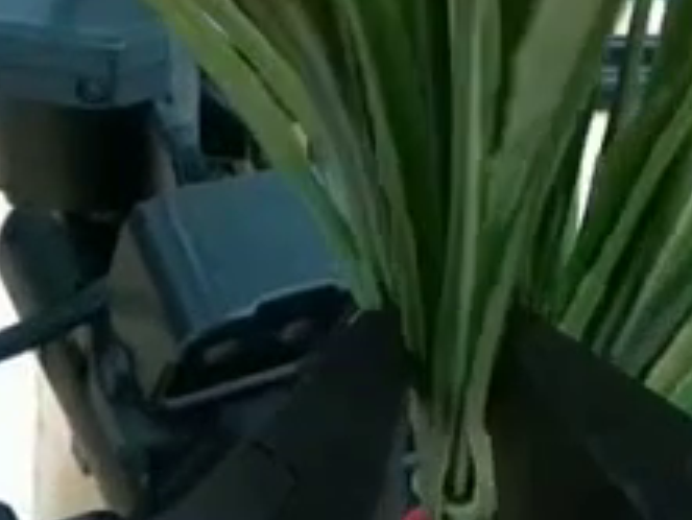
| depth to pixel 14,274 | 27.5 centimetres |
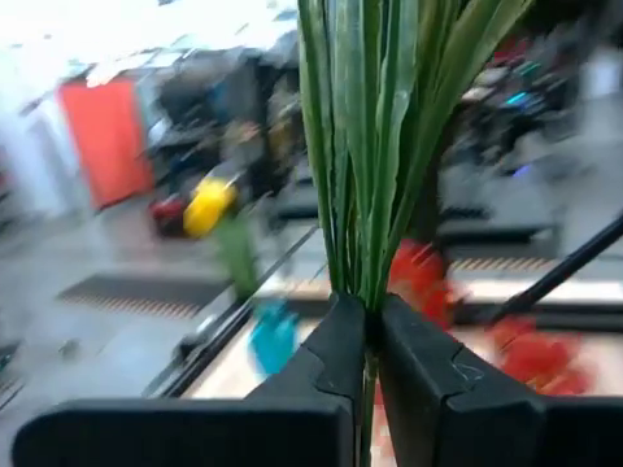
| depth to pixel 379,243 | 10.1 centimetres |
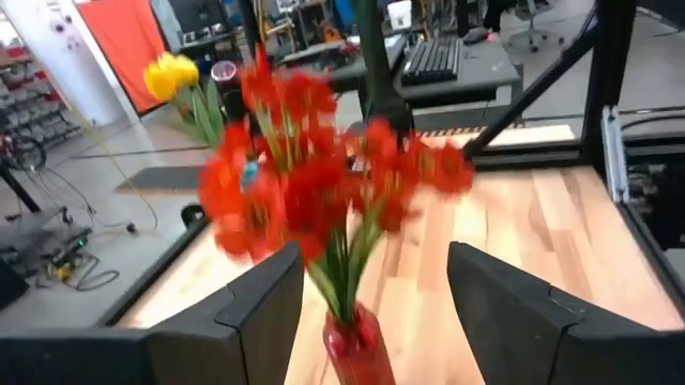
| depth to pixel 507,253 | 48.2 centimetres |
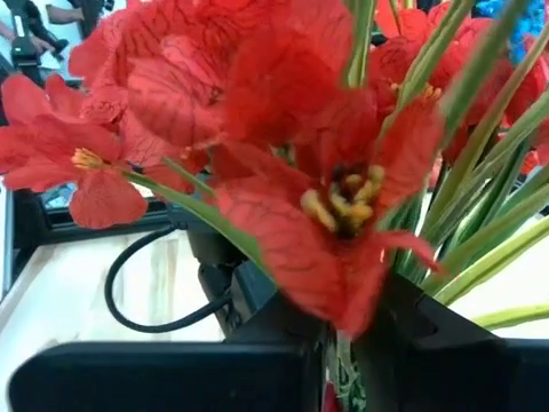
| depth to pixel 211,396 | 3.6 centimetres |
